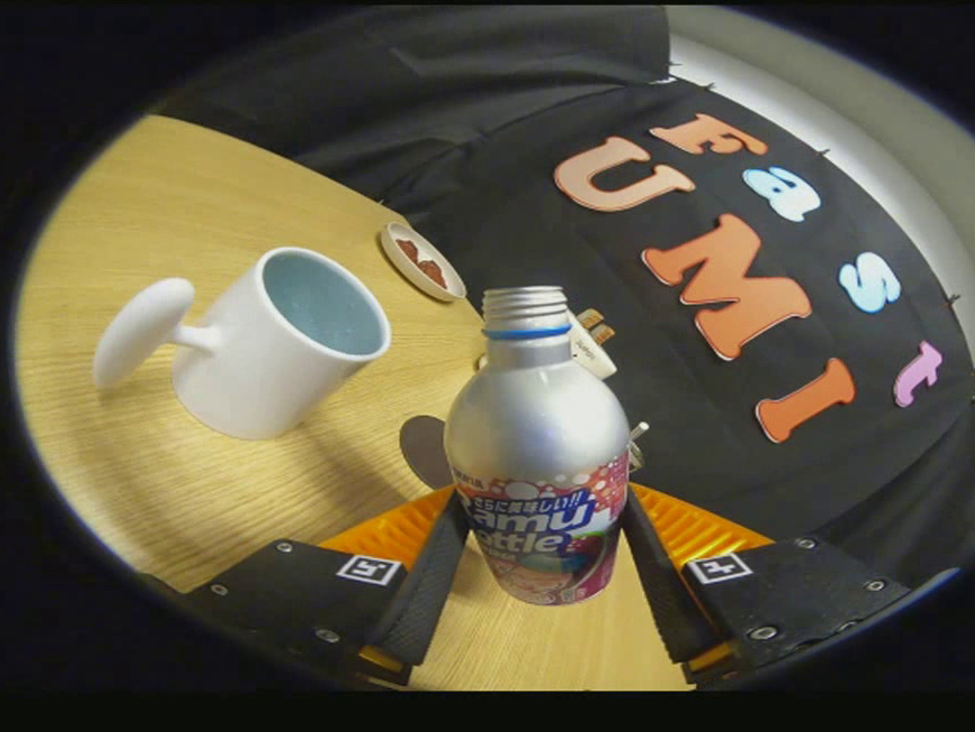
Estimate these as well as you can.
(1) Camera's view: is leftward or rightward the way to push the white mug so it ends up touching the bottle at column 538, row 434?
Solution: rightward
(2) A curtain drawn across the picture starting from the left side would cover which first, the white mug or the bottle at column 538, row 434?
Solution: the white mug
(3) If this photo were rotated 180 degrees, which would then sit nearer the bottom edge, the bottle at column 538, row 434 or the white mug?
Solution: the white mug
(4) A robot must reject the incorrect claim about distance to the camera. Which does it reject: the bottle at column 538, row 434 is nearer or the white mug is nearer?
Solution: the white mug is nearer
(5) By the rule that equal-sized things look smaller with distance, which of two equal-sized objects at these positions would seem smallest, the white mug or the bottle at column 538, row 434?
Solution: the white mug
